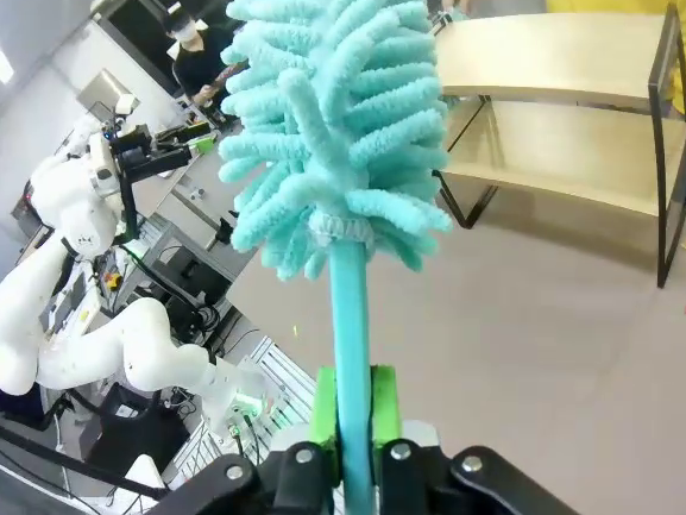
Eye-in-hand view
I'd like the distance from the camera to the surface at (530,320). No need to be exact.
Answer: 639 millimeters
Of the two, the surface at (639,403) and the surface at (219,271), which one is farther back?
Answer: the surface at (219,271)
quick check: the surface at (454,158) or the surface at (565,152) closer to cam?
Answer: the surface at (565,152)
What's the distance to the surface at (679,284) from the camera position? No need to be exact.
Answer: 508 millimeters
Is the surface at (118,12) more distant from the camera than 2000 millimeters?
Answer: yes
